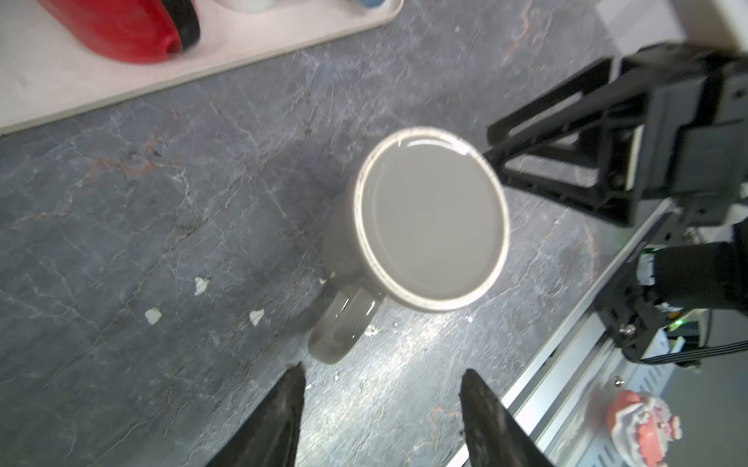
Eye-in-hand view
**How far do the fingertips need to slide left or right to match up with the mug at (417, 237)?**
right 0.016 m

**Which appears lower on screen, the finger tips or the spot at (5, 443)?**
the spot at (5, 443)

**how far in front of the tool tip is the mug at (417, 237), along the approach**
~0.038 m

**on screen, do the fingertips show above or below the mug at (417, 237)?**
below

